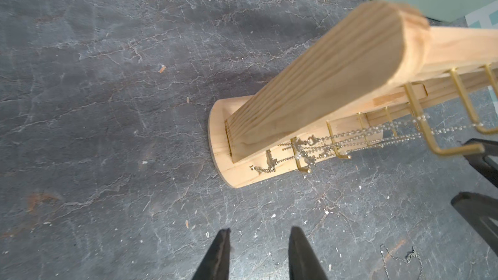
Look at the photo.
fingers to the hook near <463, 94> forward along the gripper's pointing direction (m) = 0.03
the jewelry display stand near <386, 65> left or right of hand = right
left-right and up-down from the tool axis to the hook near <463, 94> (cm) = 10 right and 5 up
